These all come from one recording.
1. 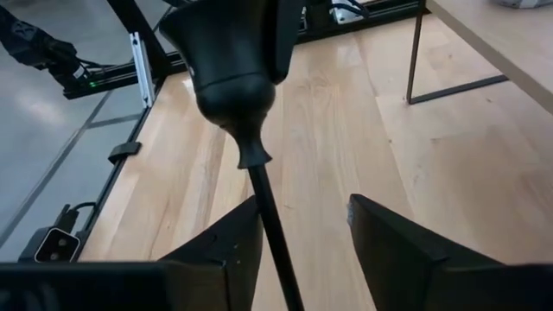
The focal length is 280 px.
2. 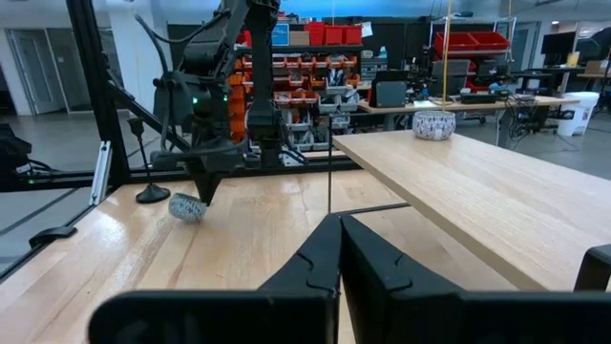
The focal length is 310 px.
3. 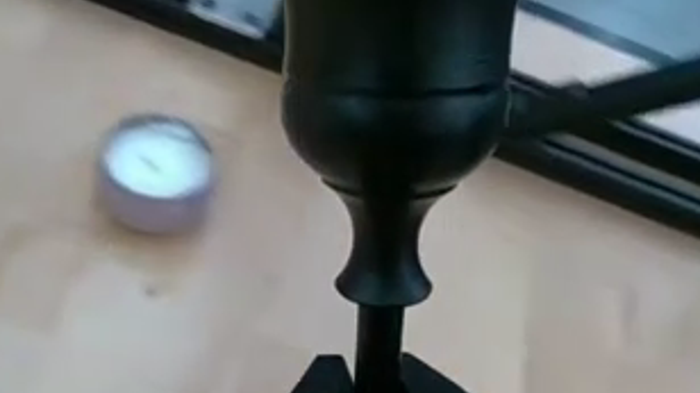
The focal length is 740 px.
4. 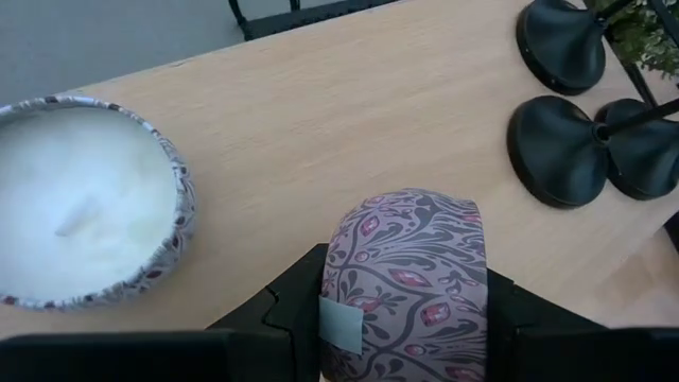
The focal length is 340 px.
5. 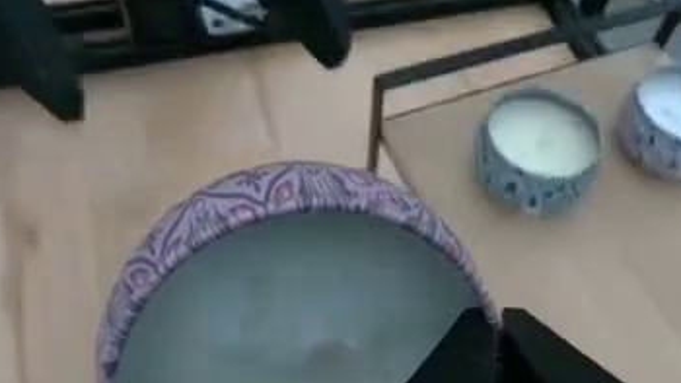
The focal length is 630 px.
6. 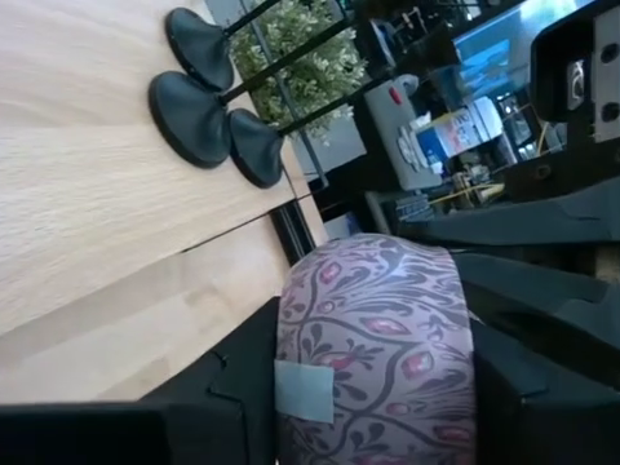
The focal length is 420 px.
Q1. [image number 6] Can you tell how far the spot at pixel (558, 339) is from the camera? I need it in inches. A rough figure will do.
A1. 4 inches

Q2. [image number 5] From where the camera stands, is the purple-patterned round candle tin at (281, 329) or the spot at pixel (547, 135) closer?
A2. the purple-patterned round candle tin at (281, 329)

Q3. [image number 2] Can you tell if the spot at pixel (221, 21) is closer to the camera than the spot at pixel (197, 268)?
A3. nope

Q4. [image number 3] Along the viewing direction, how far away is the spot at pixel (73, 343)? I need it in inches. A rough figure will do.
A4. 13 inches

